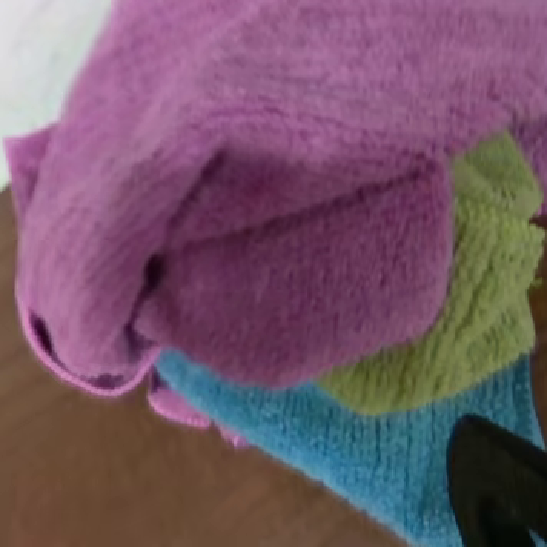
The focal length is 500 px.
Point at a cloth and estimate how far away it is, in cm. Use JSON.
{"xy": [480, 337], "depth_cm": 12.1}
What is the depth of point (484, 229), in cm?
11.6
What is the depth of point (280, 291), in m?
0.123
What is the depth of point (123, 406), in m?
0.228
